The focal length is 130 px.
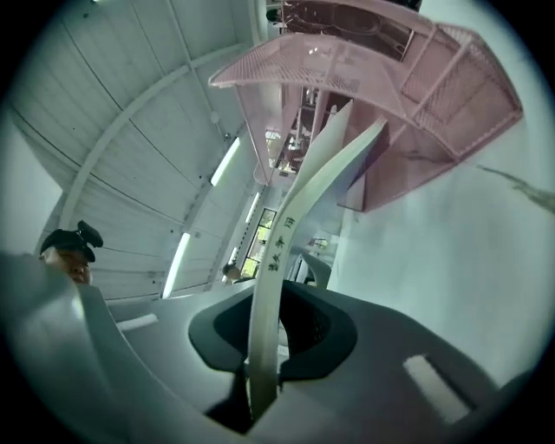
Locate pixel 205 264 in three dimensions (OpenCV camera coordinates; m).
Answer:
(-2.122, 1.384, 3.420)

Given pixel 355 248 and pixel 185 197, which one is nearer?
pixel 355 248

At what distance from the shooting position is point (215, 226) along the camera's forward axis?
3465mm

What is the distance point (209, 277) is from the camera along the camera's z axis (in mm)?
3780

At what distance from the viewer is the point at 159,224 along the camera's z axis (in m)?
1.72

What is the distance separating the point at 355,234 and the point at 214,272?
4.52 m

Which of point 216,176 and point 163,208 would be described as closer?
point 163,208

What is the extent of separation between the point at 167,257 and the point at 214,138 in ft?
8.37

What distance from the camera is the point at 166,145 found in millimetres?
1428

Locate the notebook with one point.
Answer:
(286,251)

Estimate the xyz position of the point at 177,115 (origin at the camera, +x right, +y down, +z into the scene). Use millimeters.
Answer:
(-1481, -1495, 1357)

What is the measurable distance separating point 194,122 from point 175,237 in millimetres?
2099

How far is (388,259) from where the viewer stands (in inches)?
6.69

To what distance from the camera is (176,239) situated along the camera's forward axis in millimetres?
2179

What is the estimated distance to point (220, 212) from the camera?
3513mm

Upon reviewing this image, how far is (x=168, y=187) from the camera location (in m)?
1.73

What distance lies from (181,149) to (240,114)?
1911mm

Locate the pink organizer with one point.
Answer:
(394, 83)

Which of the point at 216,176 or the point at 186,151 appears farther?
the point at 216,176
